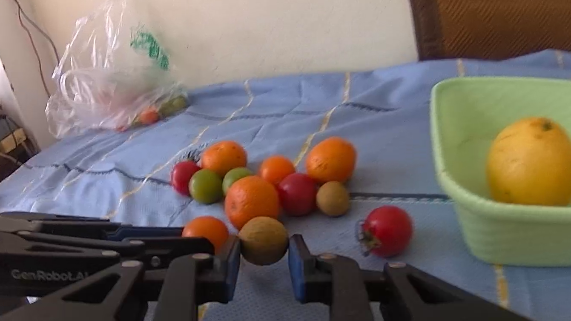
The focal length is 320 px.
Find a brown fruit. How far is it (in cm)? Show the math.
Pixel: (263, 241)
Endpoints: (258, 216), (270, 264)
Size in pixels = √((270 - 258)² + (264 - 216)²) = 49 px
True size ≈ 2.3 cm
Distance from the camera = focal length · true size / size in pixels = 320 · 2.3 / 49 = 15.0 cm
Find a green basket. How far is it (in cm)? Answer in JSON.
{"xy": [525, 235], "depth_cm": 10.1}
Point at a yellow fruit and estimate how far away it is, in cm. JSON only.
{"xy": [531, 161], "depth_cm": 11.8}
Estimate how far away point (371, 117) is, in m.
0.316
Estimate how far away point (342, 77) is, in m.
0.413
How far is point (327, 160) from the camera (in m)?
0.214
